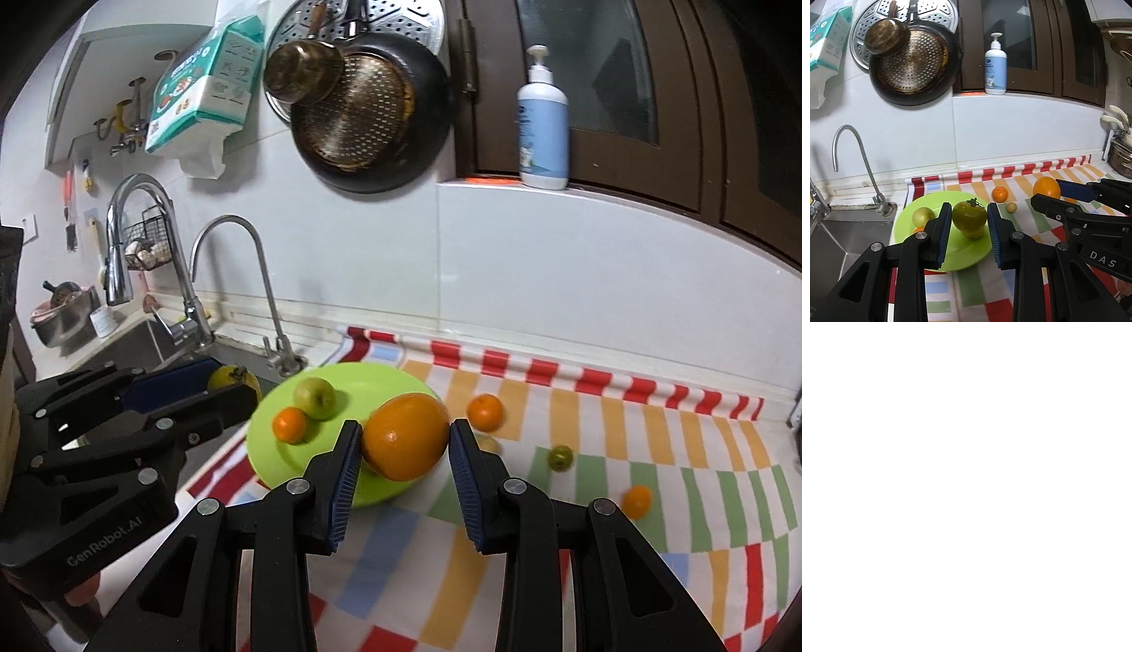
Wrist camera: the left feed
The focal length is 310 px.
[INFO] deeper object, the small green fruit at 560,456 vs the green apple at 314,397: green apple
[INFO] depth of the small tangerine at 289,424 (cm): 29.6
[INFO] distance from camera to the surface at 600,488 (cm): 24.1
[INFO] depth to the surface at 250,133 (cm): 38.0
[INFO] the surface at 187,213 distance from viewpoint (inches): 21.1
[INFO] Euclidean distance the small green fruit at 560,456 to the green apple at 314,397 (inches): 10.4
